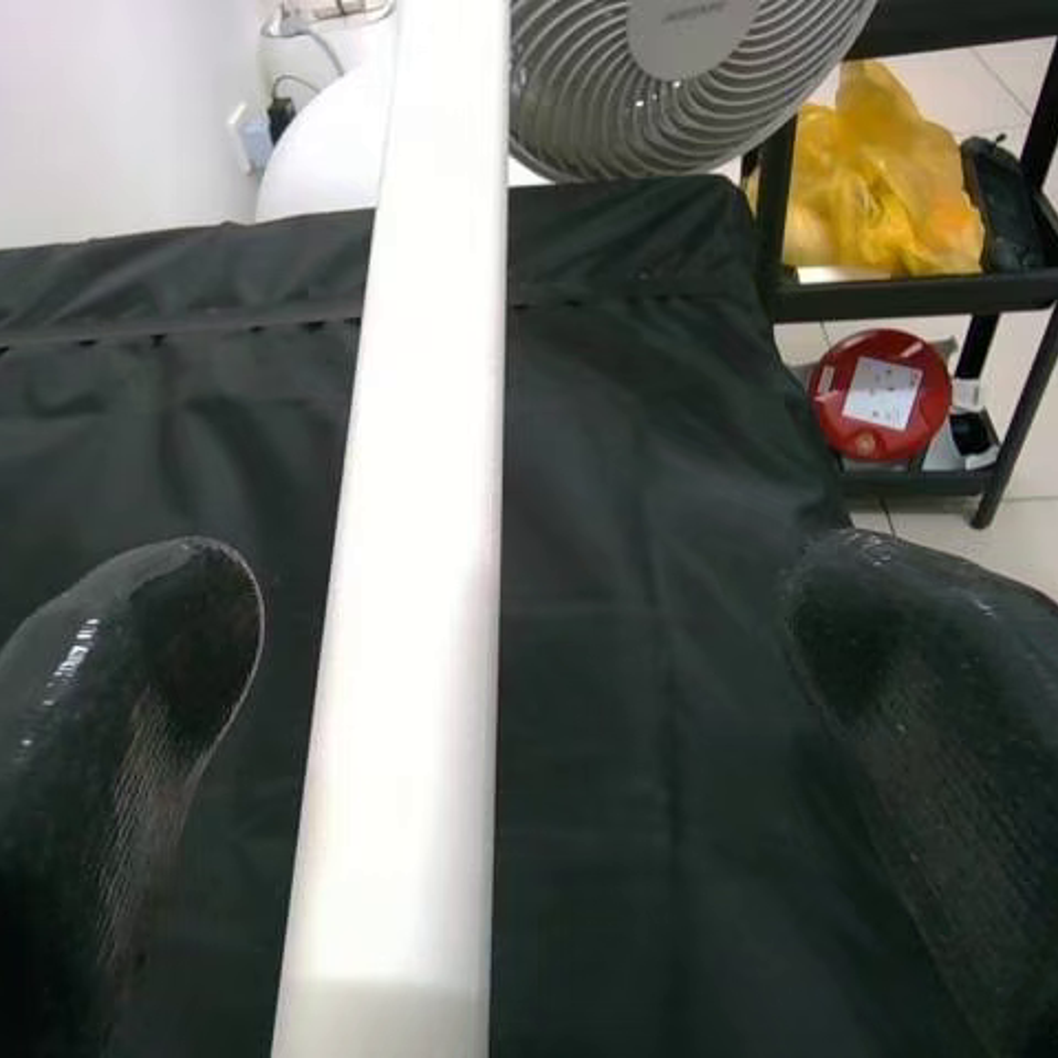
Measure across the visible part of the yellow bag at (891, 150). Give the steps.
Real size ≈ 20.1 cm
Opposite edges: (881, 266), (898, 82)
Size in the image = √((898 − 881)² + (266 − 82)²) = 185 px
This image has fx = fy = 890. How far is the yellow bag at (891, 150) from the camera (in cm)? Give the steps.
Distance = focal length × real size / size in the image = 890 × 20.1 / 185 = 96.7 cm
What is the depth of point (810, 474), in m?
0.31
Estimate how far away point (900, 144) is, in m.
0.94
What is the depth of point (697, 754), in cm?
22.7
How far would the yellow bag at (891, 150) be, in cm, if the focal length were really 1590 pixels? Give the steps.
Distance = focal length × real size / size in the image = 1590 × 20.1 / 185 = 172.8 cm
